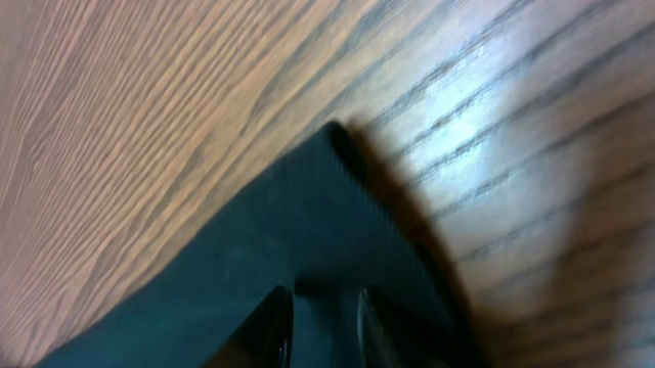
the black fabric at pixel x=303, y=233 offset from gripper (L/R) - Left by 6 mm
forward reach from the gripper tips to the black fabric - 16 mm
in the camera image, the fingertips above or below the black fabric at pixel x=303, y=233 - Below
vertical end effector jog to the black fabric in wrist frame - Up by 14 mm
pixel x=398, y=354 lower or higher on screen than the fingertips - Lower
